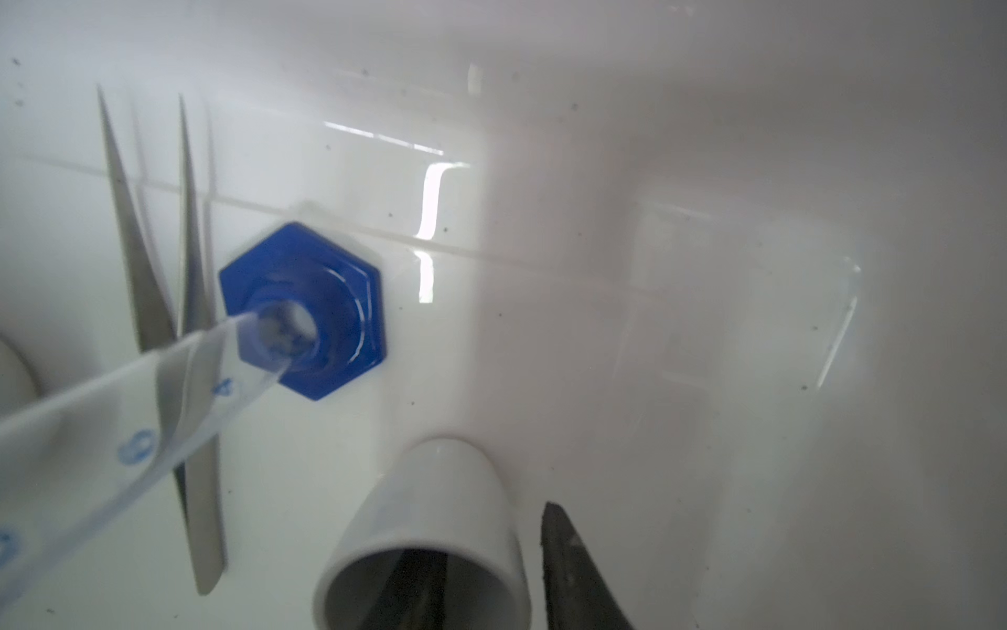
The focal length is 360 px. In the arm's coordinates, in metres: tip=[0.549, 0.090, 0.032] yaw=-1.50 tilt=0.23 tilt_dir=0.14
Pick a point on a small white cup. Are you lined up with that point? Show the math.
Small white cup: pixel (438, 504)
Spot straight below the gripper: (487, 478)
Offset right in the picture ≈ -0.010 m
Offset up in the picture ≈ 0.016 m (as if seen from straight overhead; perspective puts the point's pixel below the landing spot)
Picture right, in the arm's axes = (cos(yaw), sin(yaw)) = (cos(-1.50), sin(-1.50)) = (0.071, -0.997)
Picture up, in the arm's axes = (-sin(yaw), cos(yaw)) = (0.997, 0.071)
Move = offset right * picture right + offset up * picture up = -0.010 * (0.071, -0.997) + 0.016 * (0.997, 0.071) = (0.015, 0.011) m
Target = tip + move = (0.549, 0.090) + (0.015, 0.011) = (0.564, 0.101) m
Distance to move = sqrt(0.015^2 + 0.011^2) = 0.019 m
Lined up (within 0.02 m)? 0.019 < 0.02, so yes
